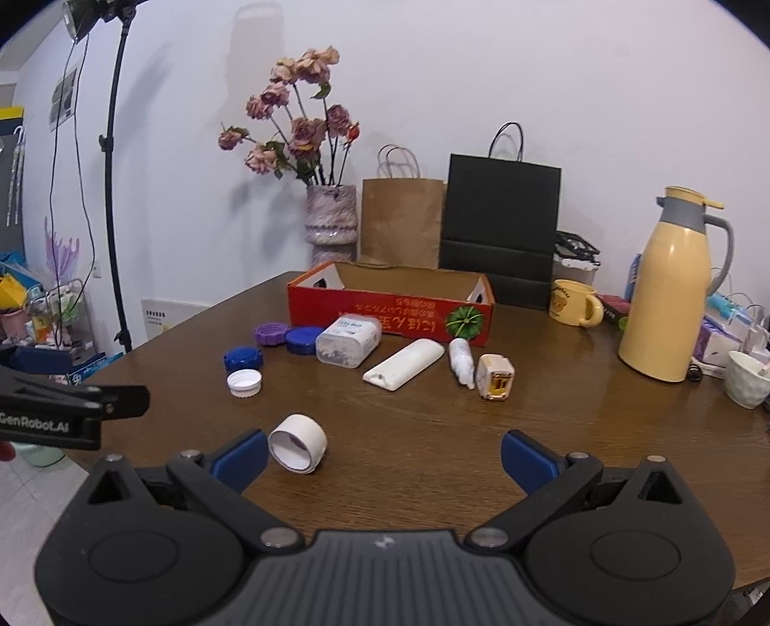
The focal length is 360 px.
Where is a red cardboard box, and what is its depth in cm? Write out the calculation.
Location: (442, 305)
Opposite edges: (288, 289), (492, 310)
Span in the image = √((492 - 288)² + (310 - 289)²) = 205 px
Real span ≈ 32.7 cm
Depth = focal length · real span / span in the image = 360 · 32.7 / 205 = 57.4 cm
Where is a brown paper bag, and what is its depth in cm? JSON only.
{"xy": [399, 209], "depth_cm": 82.0}
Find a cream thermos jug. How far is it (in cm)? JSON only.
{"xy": [674, 283], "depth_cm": 41.1}
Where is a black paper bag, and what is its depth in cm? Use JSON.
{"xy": [501, 209], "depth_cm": 71.6}
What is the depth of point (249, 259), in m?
1.053
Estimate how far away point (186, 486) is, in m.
0.068
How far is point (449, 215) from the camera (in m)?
0.752
